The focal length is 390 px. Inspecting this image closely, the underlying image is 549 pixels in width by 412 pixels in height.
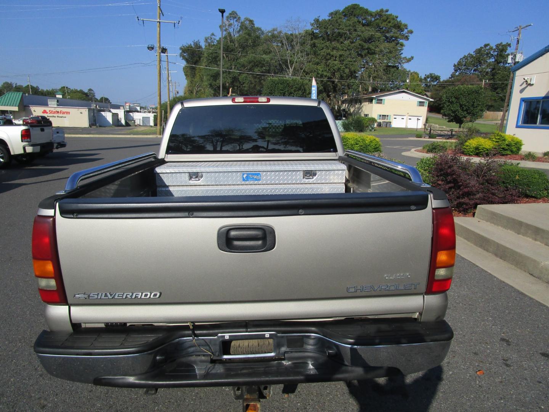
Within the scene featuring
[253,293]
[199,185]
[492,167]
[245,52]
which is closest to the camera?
[253,293]

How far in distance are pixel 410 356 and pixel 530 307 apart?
2718mm

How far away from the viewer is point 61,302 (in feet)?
6.92

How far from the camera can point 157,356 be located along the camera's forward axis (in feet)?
6.79

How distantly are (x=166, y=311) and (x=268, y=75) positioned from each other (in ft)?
219

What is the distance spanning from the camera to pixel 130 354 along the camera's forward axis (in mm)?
2010

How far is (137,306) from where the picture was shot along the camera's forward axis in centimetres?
213

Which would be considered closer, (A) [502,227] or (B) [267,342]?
(B) [267,342]

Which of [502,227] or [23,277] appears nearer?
[23,277]

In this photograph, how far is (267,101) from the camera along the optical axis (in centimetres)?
423

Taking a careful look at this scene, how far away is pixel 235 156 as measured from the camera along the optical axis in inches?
163

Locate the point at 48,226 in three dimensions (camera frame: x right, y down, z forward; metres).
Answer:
(-1.16, 0.11, 2.01)

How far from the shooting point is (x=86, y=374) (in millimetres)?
2031

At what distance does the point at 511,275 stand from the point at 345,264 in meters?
3.72

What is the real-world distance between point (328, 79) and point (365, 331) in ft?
205

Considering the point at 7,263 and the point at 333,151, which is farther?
the point at 7,263

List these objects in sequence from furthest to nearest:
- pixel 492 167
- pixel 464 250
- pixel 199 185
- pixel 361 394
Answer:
1. pixel 492 167
2. pixel 464 250
3. pixel 199 185
4. pixel 361 394

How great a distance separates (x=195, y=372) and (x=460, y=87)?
4299 centimetres

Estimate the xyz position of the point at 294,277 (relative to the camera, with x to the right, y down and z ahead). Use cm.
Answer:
(11, 39, 212)

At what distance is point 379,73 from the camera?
71.1 m

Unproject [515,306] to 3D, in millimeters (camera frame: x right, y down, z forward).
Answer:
(2514, 1049, 4082)

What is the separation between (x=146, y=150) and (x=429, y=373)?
70.8ft

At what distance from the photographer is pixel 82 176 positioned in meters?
2.46
